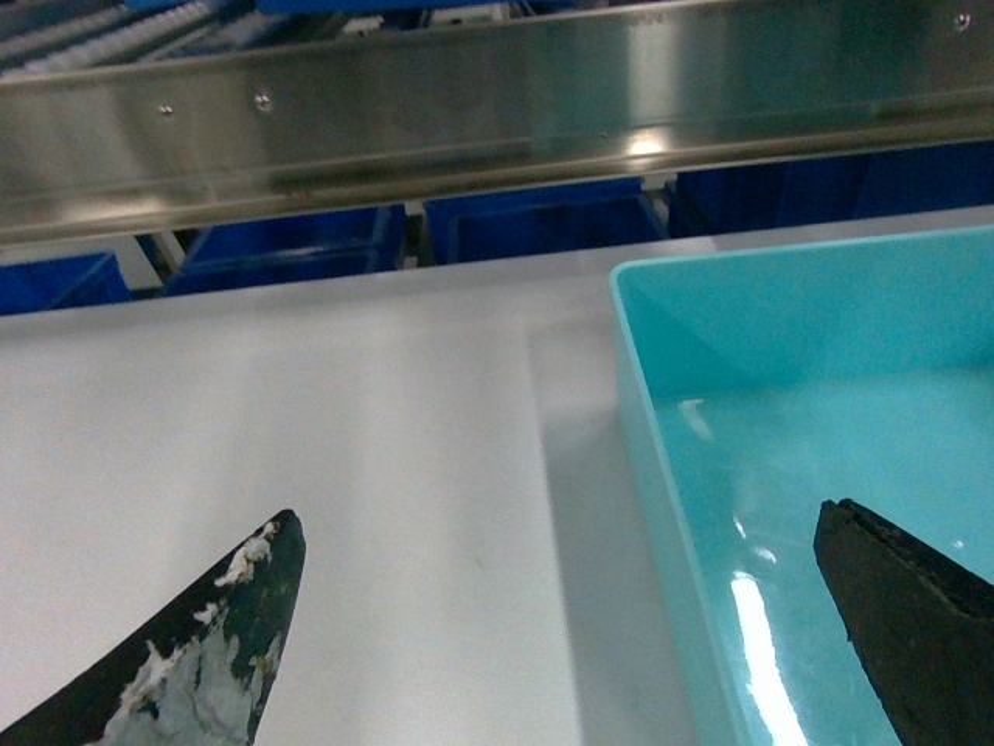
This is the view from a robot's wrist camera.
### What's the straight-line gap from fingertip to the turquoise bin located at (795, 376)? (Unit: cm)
32.2 cm

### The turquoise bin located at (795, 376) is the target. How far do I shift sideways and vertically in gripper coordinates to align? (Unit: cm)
right by 16.4 cm and down by 11.7 cm

